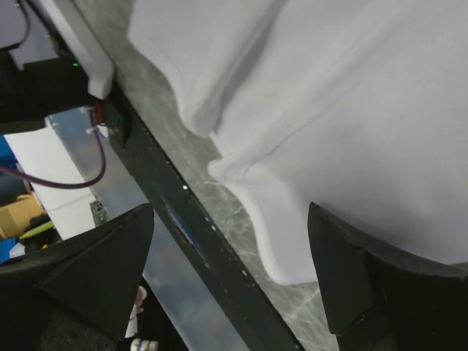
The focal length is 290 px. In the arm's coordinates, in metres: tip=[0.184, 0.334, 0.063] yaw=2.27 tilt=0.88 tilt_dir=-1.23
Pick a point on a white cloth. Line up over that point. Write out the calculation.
White cloth: pixel (330, 102)
Going straight down, the gripper lands at: (284, 178)
Offset right in the image ≈ 0.020 m
Offset up in the image ≈ 0.052 m
Image right, in the arm's axes = (cos(yaw), sin(yaw)) = (cos(2.27), sin(2.27)) = (-0.644, 0.765)
Image up, in the arm's axes = (-sin(yaw), cos(yaw)) = (-0.765, -0.644)
Move = offset right × image right + offset up × image up = 0.020 × (-0.644, 0.765) + 0.052 × (-0.765, -0.644) = (-0.053, -0.018) m
Goal = tip + move = (0.184, 0.334) + (-0.053, -0.018) = (0.131, 0.316) m
Length of the move = √((-0.053)² + (-0.018)²) = 0.056 m
Lined up to begin with (within 0.02 m)? 0.056 ≥ 0.02, so no
